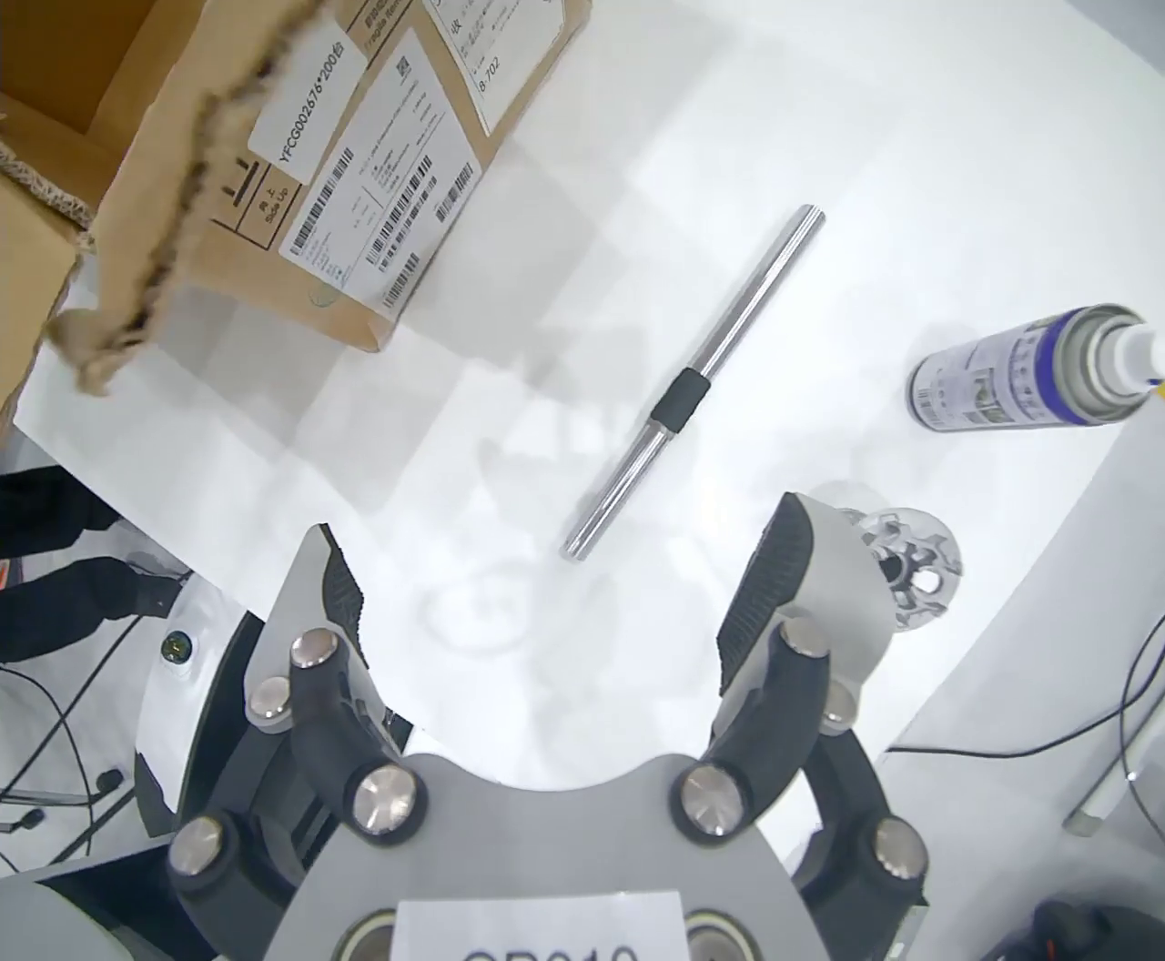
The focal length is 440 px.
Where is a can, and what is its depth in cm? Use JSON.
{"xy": [1033, 375], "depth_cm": 15.0}
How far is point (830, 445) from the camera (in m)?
0.24
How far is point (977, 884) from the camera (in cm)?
80.6
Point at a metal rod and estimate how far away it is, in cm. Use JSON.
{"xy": [681, 399], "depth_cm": 23.4}
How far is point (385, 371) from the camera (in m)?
0.28
